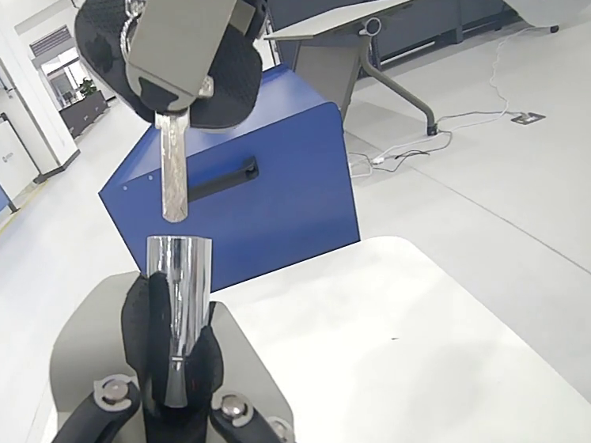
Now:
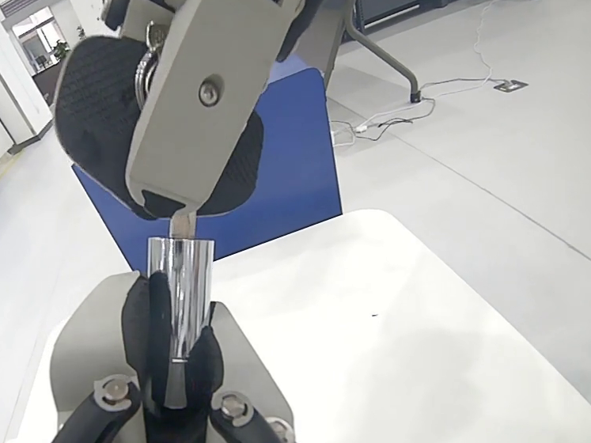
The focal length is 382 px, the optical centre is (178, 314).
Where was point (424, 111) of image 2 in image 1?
[441, 143]
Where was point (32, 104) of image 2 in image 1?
[58, 137]
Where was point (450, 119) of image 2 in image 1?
[467, 151]
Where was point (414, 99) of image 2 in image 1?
[430, 132]
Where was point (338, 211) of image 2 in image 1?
[355, 238]
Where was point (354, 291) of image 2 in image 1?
[371, 314]
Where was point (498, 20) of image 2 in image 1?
[513, 54]
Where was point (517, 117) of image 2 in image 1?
[535, 148]
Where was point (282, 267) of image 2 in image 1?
[299, 291]
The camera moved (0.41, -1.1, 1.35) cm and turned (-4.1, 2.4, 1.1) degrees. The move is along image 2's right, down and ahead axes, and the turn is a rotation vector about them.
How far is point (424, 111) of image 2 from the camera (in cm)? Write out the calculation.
Same point in image 1: (441, 143)
Lens distortion: too large to triangulate
Depth ≈ 205.7 cm
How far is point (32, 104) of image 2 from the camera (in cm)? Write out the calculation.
Same point in image 1: (58, 137)
Lens distortion: small
Without the rotation = (58, 137) rotated by (4.1, -2.4, -1.1) degrees = (31, 102)
Shift in y = 102 - 104 = -2 px, too small to triangulate
Depth ≈ 597.0 cm
